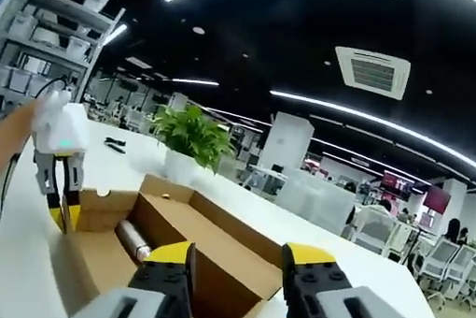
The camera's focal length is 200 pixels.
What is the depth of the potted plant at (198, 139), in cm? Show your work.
True size ≈ 25.7 cm
Opposite edges: (168, 148), (227, 132)
Size in pixels = √((227 − 168)² + (148 − 132)²) = 61 px
Depth = focal length × true size / size in pixels = 200 × 25.7 / 61 = 84.3 cm
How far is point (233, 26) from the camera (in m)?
2.559
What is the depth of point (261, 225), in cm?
69.3
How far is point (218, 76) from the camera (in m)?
4.520
